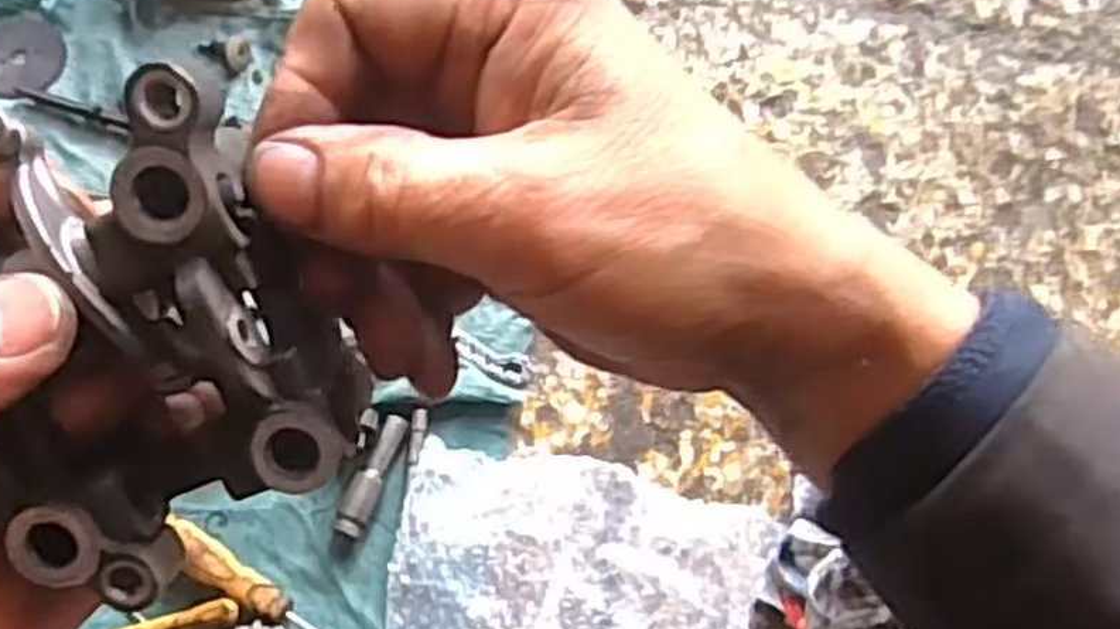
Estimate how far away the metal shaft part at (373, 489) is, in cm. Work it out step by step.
Edges: (399, 414), (338, 550)
Physical size ~ 9.2 cm
Size in pixels = sqrt((399 - 338)**2 + (550 - 414)**2) = 149 px
Focal length ~ 1060 px
Depth = focal length * physical size / size in pixels = 1060 * 9.2 / 149 = 65.4 cm
